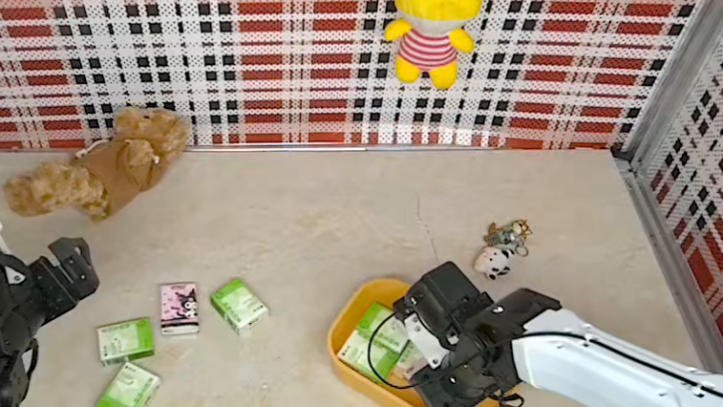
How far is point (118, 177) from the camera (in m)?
1.089
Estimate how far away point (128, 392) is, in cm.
92.6
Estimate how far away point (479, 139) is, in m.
1.274
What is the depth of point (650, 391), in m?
0.514
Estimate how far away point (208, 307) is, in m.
1.031
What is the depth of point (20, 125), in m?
1.250
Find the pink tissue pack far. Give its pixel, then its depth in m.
(179, 303), 1.013 m
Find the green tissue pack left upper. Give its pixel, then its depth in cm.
(128, 339), 97.3 cm
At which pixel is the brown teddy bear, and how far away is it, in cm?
(143, 143), 106.9 cm
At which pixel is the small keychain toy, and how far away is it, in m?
(493, 259), 1.069 m
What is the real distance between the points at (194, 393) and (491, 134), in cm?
71.0
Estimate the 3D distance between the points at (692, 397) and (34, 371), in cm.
58.2
